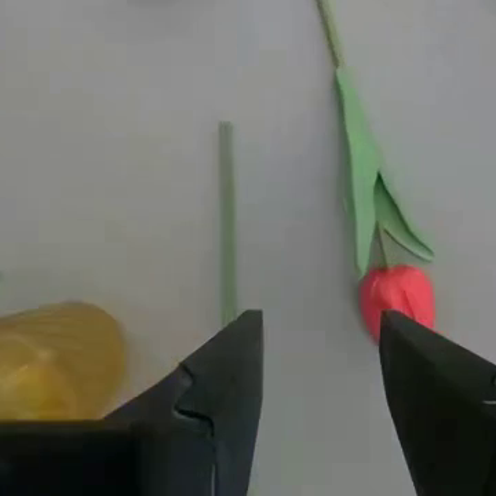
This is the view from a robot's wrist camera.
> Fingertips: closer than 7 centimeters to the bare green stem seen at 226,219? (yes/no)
No.
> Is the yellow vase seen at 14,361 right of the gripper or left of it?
Left.
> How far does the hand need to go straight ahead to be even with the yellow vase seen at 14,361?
About 4.3 centimeters.
